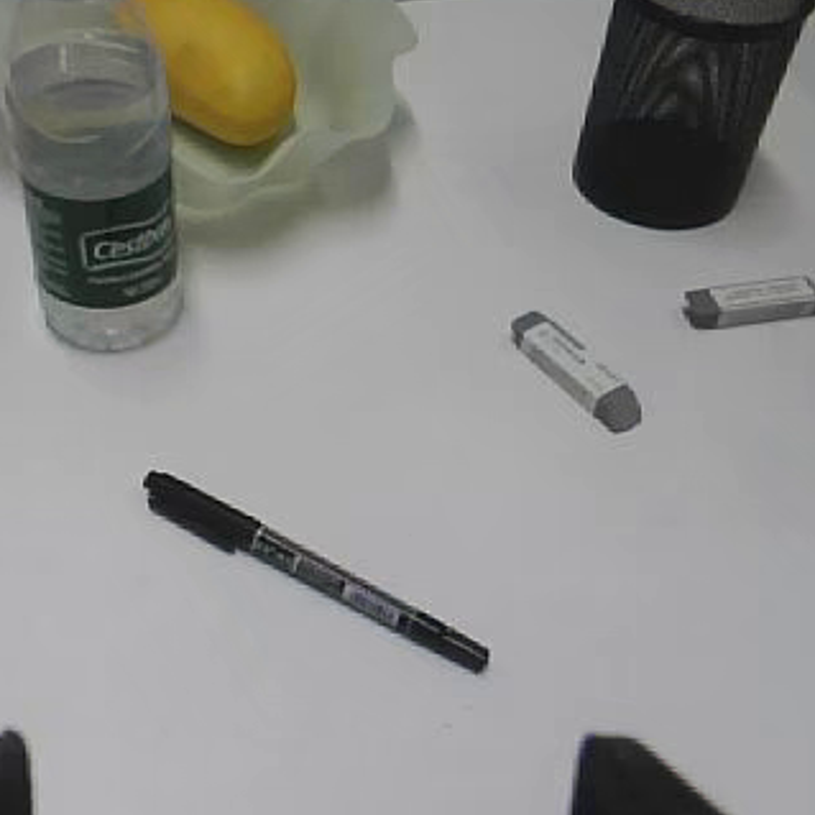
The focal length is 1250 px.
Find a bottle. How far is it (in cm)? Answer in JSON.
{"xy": [90, 111], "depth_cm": 43.7}
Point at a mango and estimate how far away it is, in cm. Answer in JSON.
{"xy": [231, 75], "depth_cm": 57.2}
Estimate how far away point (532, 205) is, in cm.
58.7
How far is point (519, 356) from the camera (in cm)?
52.0
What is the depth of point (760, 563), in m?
0.453
